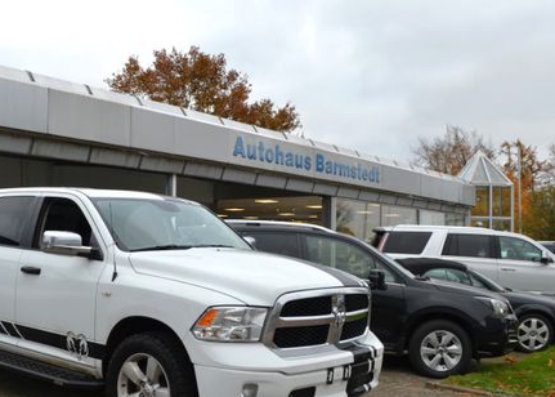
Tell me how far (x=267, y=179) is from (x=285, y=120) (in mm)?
19036

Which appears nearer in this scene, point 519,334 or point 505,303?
point 505,303

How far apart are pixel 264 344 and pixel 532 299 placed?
274 inches

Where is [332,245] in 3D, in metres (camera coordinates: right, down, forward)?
(0.71, 0.61, 8.79)

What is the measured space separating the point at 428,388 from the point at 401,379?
0.56 meters

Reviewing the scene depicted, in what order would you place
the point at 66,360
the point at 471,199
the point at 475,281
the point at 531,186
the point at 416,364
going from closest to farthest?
the point at 66,360 → the point at 416,364 → the point at 475,281 → the point at 471,199 → the point at 531,186

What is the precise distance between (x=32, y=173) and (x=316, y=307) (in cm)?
1427

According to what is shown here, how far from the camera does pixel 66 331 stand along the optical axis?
16.9 ft

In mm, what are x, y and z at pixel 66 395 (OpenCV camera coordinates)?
(-2001, 1860, 6203)

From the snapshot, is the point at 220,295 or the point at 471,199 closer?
the point at 220,295

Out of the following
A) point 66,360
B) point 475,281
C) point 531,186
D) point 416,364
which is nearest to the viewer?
point 66,360

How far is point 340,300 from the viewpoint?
4.91 m

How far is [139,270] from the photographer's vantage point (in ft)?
16.0

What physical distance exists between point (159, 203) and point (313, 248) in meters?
3.22

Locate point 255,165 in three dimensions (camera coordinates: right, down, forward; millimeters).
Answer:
(-593, -874, 18100)

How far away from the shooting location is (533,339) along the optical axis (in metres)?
10.1

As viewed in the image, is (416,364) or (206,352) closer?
(206,352)

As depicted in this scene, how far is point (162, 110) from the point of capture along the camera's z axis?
15.7m

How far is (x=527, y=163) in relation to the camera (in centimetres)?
5545

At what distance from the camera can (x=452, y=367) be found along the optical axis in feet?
26.4

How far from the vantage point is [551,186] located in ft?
129

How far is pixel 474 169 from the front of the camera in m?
32.3

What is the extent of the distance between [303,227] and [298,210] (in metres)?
16.9
